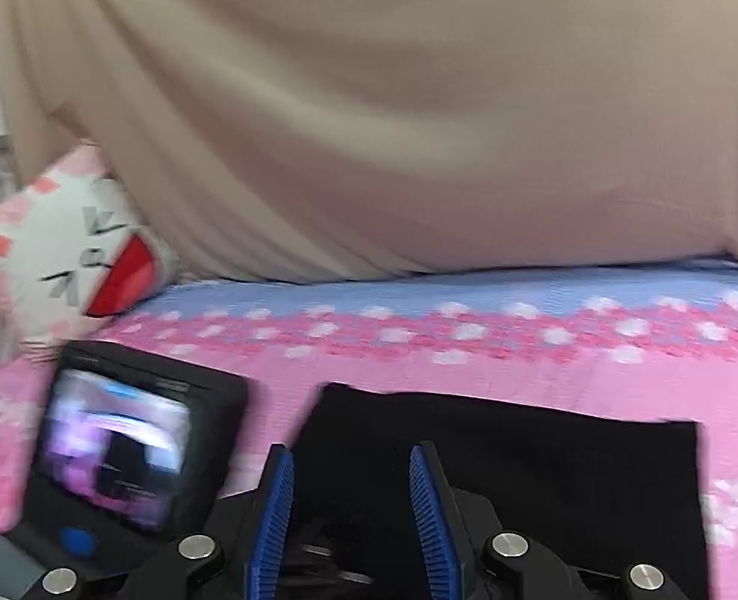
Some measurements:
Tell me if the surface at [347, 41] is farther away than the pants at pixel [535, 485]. Yep
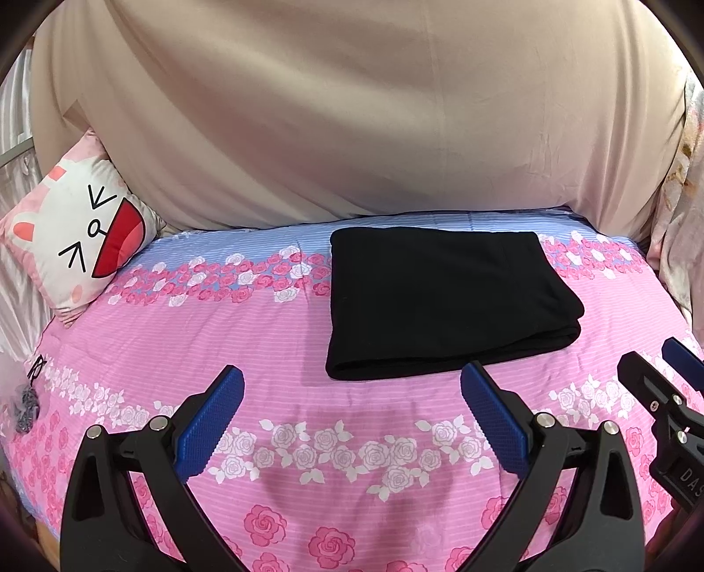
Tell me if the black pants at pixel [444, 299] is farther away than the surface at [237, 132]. Nope
